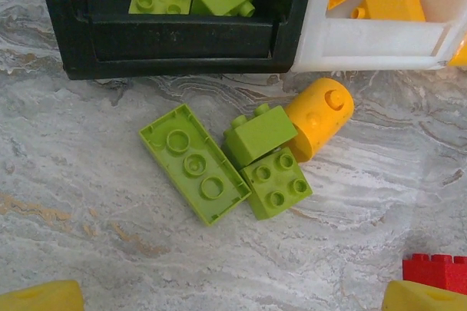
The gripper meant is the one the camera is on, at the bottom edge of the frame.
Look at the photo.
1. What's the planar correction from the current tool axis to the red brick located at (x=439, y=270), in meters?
0.124 meters to the right, 0.051 meters down
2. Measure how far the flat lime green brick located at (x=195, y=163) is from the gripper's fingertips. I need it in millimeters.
91 millimeters
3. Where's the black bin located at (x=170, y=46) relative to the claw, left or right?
left
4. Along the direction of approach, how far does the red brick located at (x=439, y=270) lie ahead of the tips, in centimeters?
7.1 centimeters
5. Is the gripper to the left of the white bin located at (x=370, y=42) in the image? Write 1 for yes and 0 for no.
1
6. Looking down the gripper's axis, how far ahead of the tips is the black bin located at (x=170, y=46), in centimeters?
9.6 centimeters
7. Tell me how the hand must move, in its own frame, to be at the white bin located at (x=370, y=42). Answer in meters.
0.084 meters to the right, 0.071 meters up, 0.133 meters forward
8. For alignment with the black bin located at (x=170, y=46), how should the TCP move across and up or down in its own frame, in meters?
0.031 meters to the left, 0.069 meters up
